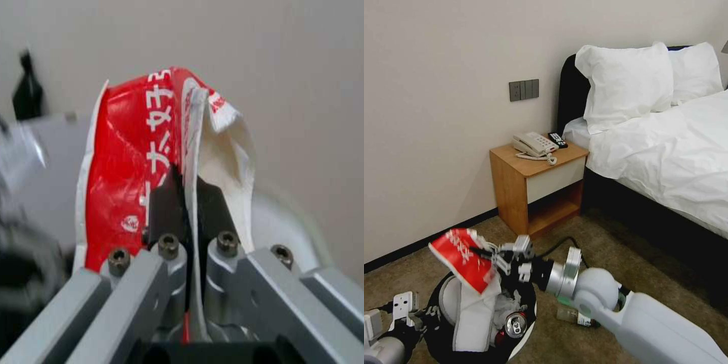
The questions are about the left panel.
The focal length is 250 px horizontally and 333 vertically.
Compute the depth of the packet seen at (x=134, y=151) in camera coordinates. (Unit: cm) It's 15.5 centimeters away.
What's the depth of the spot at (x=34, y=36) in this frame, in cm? 113.6 centimeters from the camera.
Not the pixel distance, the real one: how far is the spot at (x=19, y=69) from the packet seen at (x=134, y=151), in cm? ~150.9 centimeters
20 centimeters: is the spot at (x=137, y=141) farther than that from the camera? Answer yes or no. no
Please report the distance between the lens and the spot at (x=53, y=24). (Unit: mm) Estimated at 1027 millimeters.
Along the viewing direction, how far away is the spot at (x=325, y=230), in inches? I'd estimate 25.9 inches.
